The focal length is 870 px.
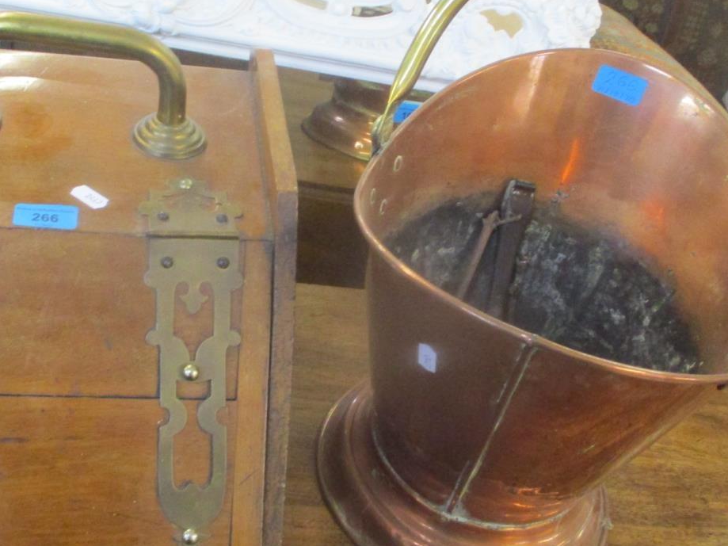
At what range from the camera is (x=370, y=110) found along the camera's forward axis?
1.24m

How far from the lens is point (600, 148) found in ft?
2.57

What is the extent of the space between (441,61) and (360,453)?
1.33 feet

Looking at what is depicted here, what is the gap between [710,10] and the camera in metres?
1.36

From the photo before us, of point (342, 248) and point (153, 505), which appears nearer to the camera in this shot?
point (153, 505)

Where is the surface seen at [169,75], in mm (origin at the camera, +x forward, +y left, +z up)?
(636, 144, 146)

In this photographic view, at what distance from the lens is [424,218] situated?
2.48 ft

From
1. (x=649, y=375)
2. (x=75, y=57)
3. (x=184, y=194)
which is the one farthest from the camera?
(x=75, y=57)

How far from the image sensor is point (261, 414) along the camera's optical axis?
2.03 feet

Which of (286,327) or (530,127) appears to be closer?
(286,327)

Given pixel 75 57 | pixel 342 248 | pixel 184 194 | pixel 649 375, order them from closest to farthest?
pixel 649 375
pixel 184 194
pixel 75 57
pixel 342 248

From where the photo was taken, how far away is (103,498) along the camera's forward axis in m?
0.58

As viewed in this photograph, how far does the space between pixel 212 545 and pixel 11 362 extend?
0.19 meters

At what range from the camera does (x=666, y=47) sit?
1.39m

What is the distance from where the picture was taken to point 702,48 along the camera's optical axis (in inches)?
54.2

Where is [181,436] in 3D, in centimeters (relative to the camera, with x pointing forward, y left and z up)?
(60, 13, -12)

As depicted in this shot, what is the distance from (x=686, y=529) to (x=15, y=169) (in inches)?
27.0

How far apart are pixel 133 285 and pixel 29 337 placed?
0.26 ft

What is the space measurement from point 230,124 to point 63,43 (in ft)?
0.57

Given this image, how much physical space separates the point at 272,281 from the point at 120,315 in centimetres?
11

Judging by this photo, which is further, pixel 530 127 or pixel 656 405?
pixel 530 127

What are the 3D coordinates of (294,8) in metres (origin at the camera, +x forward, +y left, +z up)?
(0.85, 0.07, 0.26)

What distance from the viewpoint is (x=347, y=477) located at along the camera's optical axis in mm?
778
